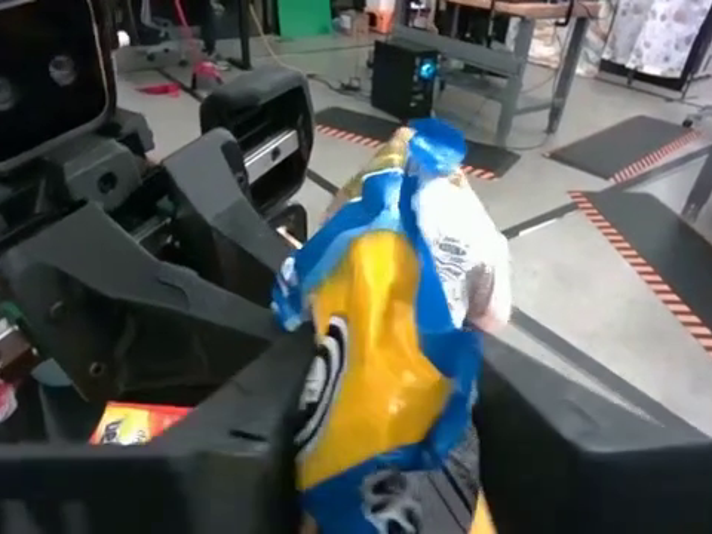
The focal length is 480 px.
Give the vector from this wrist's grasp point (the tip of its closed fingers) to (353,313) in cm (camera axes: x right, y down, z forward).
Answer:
(-1.0, -0.9, -2.2)

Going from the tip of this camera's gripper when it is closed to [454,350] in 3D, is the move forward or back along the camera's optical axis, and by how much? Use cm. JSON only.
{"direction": "back", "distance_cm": 2.2}

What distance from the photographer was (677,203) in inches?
100.58

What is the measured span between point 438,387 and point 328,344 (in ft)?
0.068

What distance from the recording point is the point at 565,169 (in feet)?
9.263

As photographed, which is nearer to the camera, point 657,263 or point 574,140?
point 657,263

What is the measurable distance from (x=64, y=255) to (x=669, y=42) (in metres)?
5.112

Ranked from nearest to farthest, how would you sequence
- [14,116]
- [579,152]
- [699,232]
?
1. [14,116]
2. [699,232]
3. [579,152]

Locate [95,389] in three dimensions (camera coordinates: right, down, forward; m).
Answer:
(-0.076, 0.036, 0.140)

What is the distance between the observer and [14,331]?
5.27 inches

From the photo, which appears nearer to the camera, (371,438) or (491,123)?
(371,438)

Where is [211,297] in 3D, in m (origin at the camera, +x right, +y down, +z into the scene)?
(-0.037, 0.008, 0.123)

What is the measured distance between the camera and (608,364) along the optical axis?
1.600 metres

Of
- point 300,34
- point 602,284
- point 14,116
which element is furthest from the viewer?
point 300,34

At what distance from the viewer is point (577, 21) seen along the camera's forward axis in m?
2.965

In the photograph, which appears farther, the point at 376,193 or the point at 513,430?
the point at 376,193

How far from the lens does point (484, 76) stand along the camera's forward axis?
3.300m

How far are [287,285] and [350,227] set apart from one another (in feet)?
0.078

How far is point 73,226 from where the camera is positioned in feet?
0.405

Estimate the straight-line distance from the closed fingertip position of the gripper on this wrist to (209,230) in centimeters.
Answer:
6.7

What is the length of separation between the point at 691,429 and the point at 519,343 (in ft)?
1.741

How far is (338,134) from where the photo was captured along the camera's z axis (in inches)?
121.55

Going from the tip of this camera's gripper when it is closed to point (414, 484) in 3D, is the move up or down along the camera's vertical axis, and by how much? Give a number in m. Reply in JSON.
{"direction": "down", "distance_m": 0.021}

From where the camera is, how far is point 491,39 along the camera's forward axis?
3.021m

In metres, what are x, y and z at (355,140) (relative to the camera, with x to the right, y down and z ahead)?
(-0.006, -0.786, 3.004)

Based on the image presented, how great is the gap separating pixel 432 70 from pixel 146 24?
2.470 metres

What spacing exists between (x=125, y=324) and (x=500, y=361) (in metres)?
0.108
